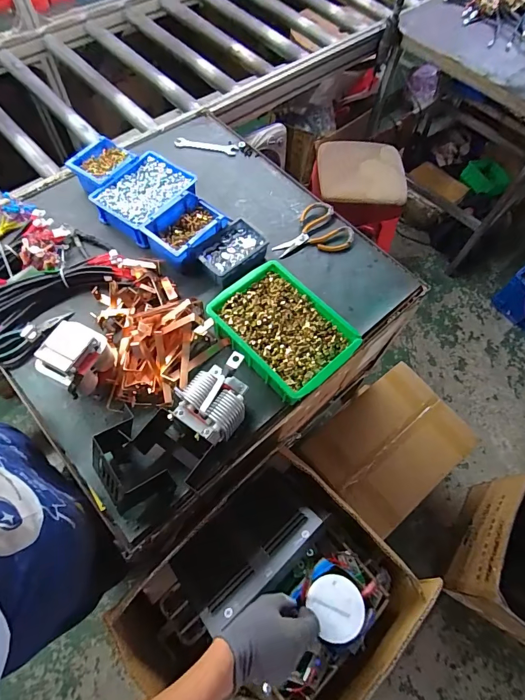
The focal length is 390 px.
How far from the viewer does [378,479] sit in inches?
43.07

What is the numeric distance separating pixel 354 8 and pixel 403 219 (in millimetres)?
799

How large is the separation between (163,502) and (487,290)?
1.650m

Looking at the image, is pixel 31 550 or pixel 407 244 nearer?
pixel 31 550

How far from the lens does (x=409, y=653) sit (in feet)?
3.783

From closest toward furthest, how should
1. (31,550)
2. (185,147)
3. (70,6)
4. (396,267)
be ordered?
(31,550) < (396,267) < (185,147) < (70,6)

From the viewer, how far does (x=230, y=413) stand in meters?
0.621

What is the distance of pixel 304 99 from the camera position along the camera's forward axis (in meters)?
1.833

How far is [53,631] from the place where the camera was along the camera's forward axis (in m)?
0.557

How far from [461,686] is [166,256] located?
1.433 meters

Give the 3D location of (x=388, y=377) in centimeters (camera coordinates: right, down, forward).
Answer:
(39.4, 8.7, 122.1)

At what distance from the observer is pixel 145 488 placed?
0.631 metres

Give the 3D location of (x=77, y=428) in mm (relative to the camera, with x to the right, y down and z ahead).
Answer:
(-324, 138, 682)

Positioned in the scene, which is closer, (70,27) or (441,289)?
(70,27)

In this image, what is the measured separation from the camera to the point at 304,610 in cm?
56.5

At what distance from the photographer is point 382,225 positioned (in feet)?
4.468

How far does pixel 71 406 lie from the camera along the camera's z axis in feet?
2.284

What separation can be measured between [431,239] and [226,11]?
1193 millimetres

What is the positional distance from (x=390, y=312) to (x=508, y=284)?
44.55 inches

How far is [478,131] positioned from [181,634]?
2.243m

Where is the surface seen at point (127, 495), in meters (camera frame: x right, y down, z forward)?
(-0.218, 0.235, 0.626)

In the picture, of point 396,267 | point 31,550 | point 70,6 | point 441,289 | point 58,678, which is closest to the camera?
point 31,550
